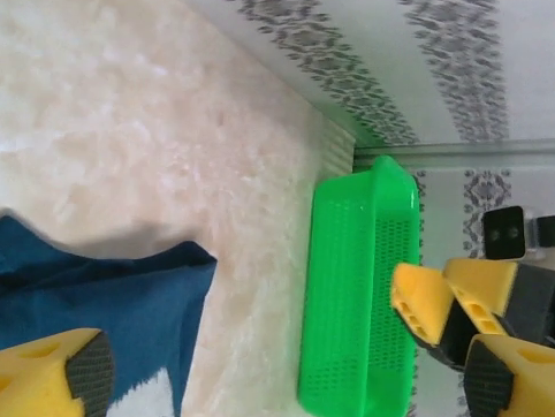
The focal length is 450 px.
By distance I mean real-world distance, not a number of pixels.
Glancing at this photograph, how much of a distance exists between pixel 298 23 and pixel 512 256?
0.878 ft

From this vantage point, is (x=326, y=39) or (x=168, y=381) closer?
(x=168, y=381)

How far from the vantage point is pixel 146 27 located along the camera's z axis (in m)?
0.34

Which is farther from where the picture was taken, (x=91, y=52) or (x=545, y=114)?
(x=545, y=114)

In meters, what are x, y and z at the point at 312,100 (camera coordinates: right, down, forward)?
(0.047, -0.143, 0.595)

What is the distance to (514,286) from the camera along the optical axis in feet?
0.88

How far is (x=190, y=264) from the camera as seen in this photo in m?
0.37

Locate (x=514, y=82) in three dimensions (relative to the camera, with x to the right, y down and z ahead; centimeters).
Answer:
(26.2, -13.9, 48.8)

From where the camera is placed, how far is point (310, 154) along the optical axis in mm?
607

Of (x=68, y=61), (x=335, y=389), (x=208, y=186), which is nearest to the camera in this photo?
(x=68, y=61)

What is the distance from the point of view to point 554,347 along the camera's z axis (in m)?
0.28

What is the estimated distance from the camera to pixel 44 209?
27.8 centimetres

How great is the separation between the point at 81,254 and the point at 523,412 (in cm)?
28.5

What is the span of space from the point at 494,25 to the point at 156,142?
30.5cm

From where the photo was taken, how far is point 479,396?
9.1 centimetres

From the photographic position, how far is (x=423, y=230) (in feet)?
2.50

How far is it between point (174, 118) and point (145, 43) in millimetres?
63

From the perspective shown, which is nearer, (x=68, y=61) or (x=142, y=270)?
(x=68, y=61)

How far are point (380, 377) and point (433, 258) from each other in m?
0.21

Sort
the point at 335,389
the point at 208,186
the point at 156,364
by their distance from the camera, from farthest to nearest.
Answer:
the point at 335,389 > the point at 208,186 > the point at 156,364

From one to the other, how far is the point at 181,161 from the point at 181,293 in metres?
0.11

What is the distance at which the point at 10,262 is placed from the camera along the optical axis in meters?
0.25

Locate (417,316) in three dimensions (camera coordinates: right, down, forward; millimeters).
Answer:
(101, 78, 329)
